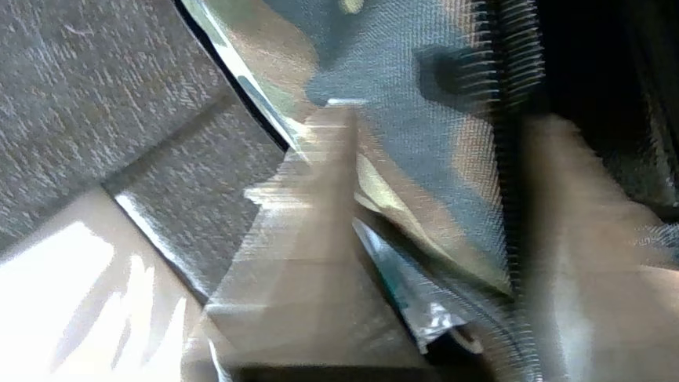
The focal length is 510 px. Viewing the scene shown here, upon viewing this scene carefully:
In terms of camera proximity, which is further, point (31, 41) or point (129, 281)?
point (129, 281)

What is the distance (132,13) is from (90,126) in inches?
5.65

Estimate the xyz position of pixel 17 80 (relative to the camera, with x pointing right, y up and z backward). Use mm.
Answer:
(-351, 123, -591)

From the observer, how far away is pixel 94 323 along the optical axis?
0.677 m

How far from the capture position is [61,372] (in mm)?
670

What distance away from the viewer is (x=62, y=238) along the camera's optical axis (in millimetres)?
656

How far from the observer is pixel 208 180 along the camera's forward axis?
2.321ft

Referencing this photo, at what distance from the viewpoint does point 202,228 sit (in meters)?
0.710

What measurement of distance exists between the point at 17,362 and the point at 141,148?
0.287 meters

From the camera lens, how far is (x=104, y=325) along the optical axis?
0.681 m

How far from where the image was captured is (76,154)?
618 millimetres

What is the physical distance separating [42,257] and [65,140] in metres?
0.147

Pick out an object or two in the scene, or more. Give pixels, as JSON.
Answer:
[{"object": "bag", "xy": [379, 30]}]

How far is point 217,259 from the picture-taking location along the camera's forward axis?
72.0 centimetres

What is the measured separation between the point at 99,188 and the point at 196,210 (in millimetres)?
117

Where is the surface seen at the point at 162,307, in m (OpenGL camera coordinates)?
(-0.228, -0.151, -0.705)
